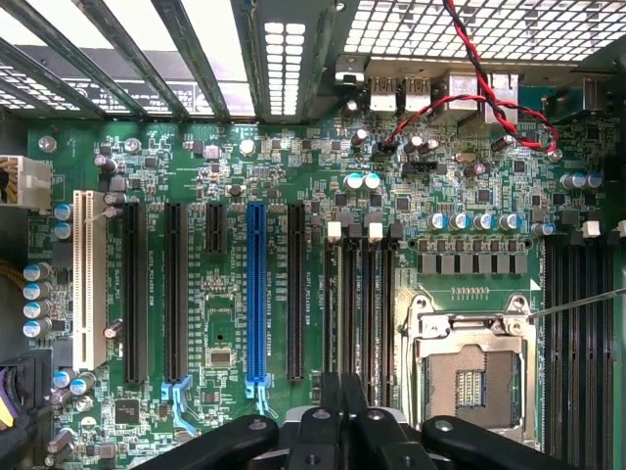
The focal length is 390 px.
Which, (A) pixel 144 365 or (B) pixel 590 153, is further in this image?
(B) pixel 590 153

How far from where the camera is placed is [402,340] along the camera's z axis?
20.8cm

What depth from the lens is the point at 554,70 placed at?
0.18 metres

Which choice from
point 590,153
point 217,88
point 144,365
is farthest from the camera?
point 590,153

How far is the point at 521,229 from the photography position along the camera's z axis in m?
0.21

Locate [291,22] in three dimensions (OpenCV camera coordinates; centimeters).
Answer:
(-0.6, -6.2, 10.8)

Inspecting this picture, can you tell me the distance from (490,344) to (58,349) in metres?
0.23

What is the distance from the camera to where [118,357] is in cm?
19.7

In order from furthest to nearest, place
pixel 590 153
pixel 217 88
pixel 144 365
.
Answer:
pixel 590 153, pixel 144 365, pixel 217 88

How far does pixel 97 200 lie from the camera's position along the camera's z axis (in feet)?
0.60

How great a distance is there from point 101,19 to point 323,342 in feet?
0.55

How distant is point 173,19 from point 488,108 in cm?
14.4

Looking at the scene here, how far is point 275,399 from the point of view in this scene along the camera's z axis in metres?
0.20

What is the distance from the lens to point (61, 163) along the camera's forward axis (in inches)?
7.66

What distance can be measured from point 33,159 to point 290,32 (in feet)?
0.52

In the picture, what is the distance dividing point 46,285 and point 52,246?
2.0 centimetres

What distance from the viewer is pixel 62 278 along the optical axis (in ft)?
0.64

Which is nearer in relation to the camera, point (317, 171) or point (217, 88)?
point (217, 88)

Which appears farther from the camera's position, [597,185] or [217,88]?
[597,185]

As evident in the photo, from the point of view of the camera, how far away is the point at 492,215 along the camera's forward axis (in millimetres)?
213

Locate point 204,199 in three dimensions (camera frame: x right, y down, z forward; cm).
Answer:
(-5.6, -2.1, 20.1)

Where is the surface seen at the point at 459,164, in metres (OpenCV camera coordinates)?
(0.081, -0.042, 0.212)

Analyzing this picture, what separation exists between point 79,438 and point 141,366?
4.9 centimetres
